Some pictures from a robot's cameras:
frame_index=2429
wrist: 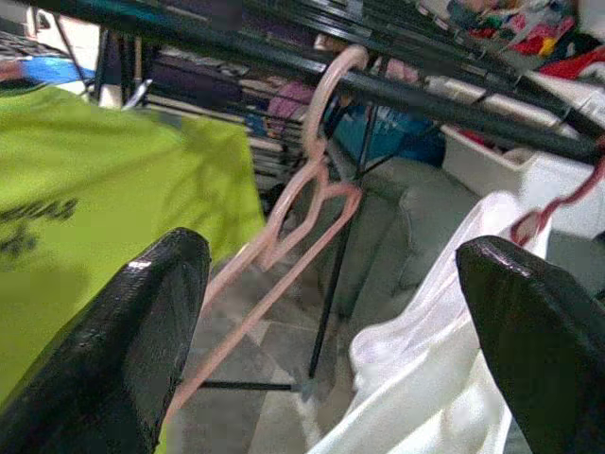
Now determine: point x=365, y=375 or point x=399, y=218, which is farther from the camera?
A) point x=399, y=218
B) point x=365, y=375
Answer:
A
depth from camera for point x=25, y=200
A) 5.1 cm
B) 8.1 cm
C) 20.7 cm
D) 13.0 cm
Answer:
C
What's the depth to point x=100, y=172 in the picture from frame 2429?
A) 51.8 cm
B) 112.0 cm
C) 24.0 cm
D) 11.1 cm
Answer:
C
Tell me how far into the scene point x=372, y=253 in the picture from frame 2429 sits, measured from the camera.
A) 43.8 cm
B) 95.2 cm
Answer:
B
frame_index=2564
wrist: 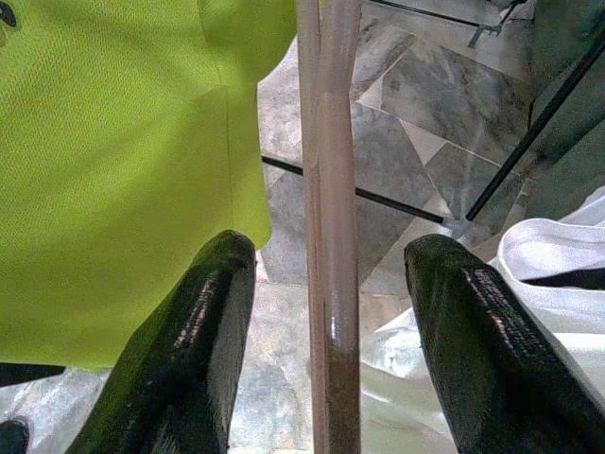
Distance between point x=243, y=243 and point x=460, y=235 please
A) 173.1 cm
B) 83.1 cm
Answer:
B
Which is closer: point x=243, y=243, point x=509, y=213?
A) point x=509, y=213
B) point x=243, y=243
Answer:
B
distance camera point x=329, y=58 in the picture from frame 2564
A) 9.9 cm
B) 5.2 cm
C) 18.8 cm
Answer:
A
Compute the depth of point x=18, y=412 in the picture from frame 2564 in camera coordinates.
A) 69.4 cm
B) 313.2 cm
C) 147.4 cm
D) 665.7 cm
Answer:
A
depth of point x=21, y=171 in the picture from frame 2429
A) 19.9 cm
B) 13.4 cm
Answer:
A
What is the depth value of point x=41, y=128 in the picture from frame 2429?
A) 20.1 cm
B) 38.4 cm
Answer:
A
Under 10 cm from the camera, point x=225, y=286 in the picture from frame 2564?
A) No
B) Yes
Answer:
B
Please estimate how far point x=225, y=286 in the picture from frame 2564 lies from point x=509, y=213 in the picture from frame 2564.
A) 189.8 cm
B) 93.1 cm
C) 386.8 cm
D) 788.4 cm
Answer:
B
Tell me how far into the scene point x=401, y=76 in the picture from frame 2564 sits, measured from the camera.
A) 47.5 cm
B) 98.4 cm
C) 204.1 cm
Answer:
B
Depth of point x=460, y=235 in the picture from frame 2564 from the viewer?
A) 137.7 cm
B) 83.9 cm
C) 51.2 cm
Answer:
B
